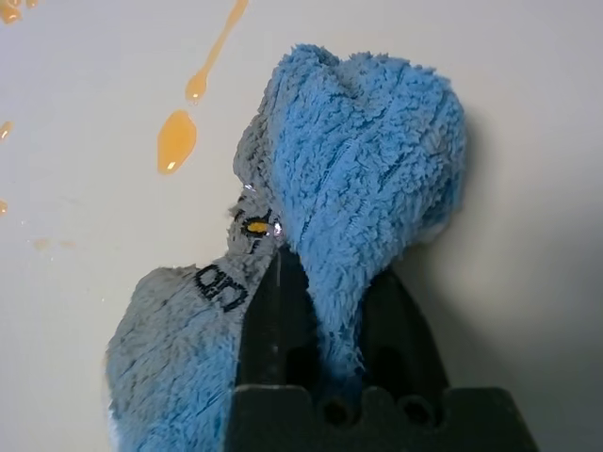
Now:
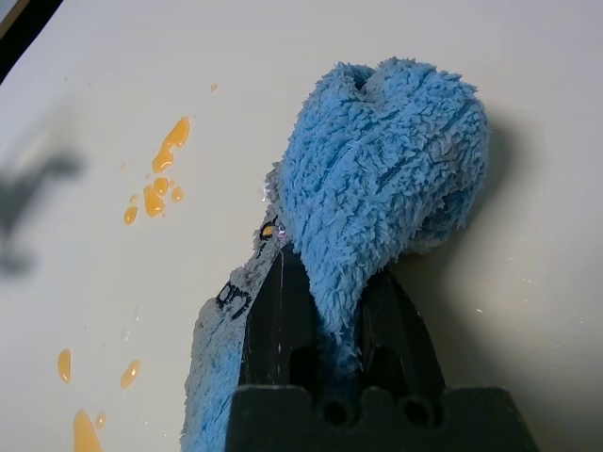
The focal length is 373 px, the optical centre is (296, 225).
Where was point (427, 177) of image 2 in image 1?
moved
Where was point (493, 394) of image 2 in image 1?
on the gripper
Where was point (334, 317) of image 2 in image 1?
moved
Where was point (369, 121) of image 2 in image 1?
moved
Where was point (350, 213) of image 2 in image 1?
moved
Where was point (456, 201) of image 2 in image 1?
on the gripper
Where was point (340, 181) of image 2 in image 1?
moved
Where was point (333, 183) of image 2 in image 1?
moved
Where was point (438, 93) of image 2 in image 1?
moved
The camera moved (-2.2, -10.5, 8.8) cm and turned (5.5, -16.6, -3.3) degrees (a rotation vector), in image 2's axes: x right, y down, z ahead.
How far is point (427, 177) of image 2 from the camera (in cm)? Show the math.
In image 1: it moved, so can't triangulate
Estimated depth ≈ 9.3 cm
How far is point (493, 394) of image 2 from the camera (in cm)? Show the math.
In image 1: it moves with the camera, so can't triangulate
Estimated depth ≈ 6.5 cm
